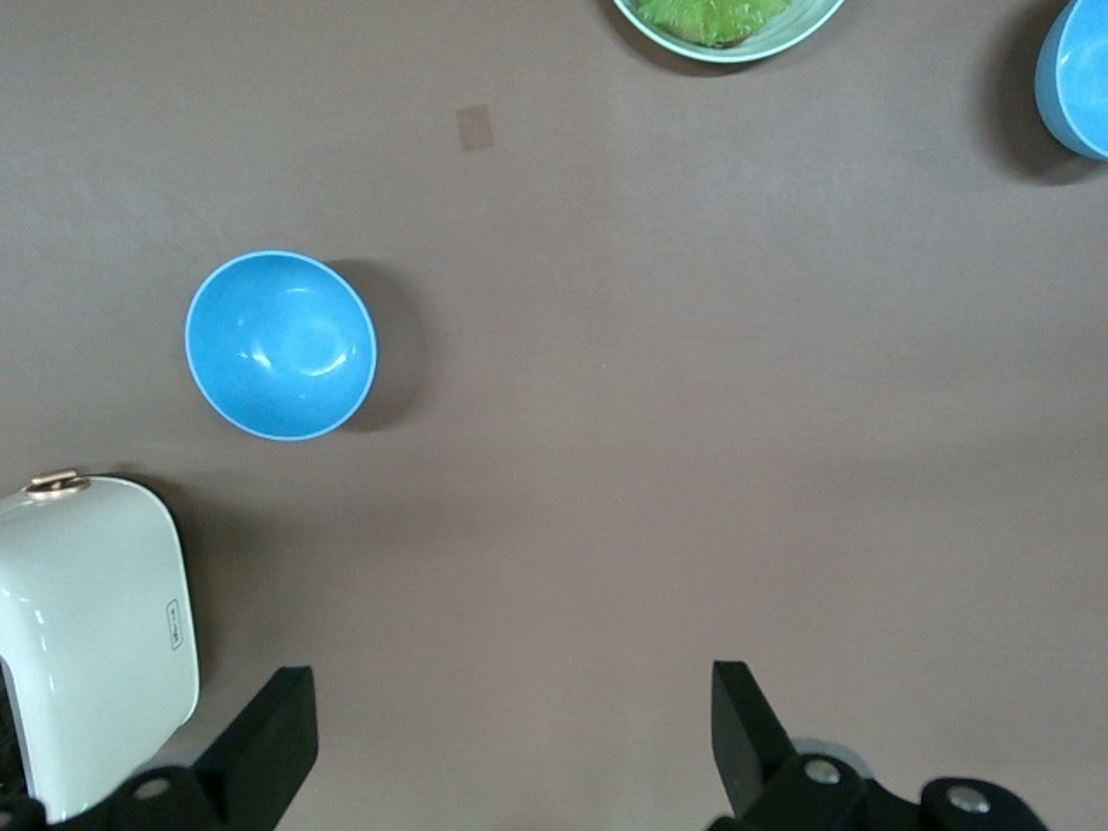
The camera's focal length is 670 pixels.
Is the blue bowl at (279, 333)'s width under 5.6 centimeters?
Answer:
No
